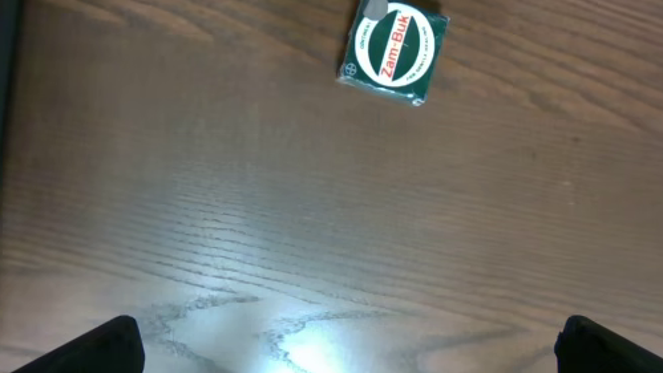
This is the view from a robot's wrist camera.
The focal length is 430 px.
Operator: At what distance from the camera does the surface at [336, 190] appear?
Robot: 330 millimeters
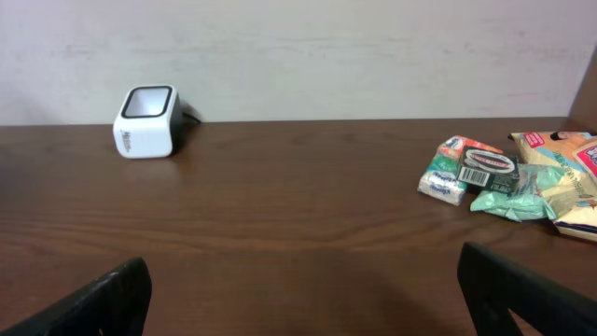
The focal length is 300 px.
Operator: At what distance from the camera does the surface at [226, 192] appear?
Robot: 410 millimeters
